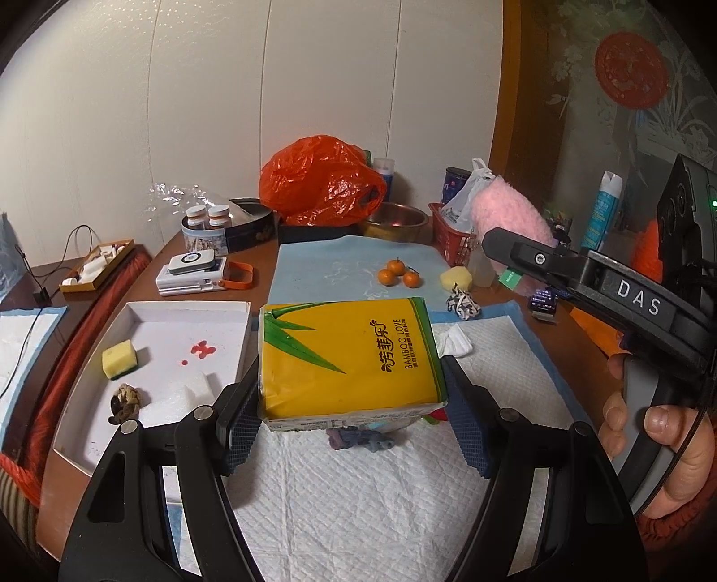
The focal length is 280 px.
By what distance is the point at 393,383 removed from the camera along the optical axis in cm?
9.7

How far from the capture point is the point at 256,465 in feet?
0.784

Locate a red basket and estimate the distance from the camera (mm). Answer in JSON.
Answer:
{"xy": [453, 244], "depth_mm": 599}

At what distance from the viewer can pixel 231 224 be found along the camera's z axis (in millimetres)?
606

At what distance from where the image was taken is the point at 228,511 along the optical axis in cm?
4.5

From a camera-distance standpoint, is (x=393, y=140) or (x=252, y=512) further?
(x=393, y=140)

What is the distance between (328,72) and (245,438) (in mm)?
871

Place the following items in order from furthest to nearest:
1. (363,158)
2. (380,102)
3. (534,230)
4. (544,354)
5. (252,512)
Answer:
(380,102), (363,158), (544,354), (252,512), (534,230)

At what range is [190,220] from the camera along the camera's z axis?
581 millimetres

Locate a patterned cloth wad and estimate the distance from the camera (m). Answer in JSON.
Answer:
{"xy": [463, 305], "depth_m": 0.454}

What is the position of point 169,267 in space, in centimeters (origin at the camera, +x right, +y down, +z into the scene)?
(-35.8, -4.9, 44.2)

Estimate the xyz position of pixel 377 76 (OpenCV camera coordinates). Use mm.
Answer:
(66, -644, 637)

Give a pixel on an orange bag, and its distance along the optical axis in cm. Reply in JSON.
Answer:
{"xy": [321, 181], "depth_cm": 59.8}

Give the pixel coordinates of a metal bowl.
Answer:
(395, 220)

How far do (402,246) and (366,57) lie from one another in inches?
23.28

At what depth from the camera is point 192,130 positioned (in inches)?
24.68

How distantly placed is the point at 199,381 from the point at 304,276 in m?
0.307

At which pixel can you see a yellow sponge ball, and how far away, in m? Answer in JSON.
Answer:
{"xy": [456, 278], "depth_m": 0.527}

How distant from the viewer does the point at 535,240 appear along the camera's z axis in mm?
127

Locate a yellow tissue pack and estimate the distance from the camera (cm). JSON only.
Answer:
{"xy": [350, 354], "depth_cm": 10.1}

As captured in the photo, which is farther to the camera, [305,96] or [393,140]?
[393,140]

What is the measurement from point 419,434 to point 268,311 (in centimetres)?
26.4

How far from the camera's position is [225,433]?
0.220 feet
